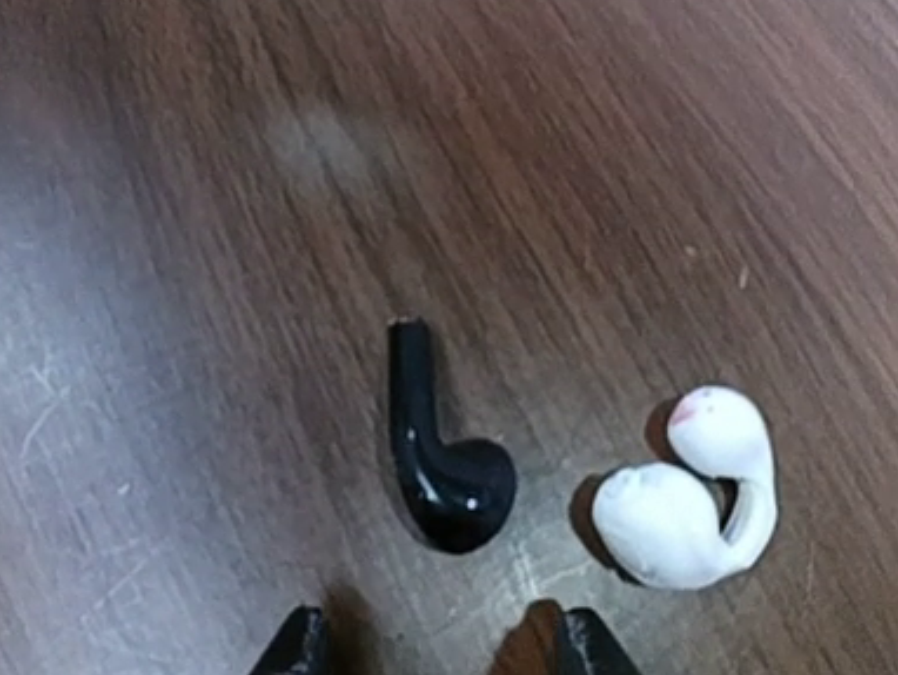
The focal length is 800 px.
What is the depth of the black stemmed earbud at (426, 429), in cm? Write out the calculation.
Physical span ~ 2.8 cm
Edges: (388, 365), (492, 538)
Apparent span = sqrt((492 - 388)**2 + (538 - 365)**2) = 202 px
Depth = focal length * physical span / apparent span = 800 * 2.8 / 202 = 11.1 cm
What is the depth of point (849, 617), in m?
0.098
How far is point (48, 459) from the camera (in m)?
0.102
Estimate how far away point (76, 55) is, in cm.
12.8
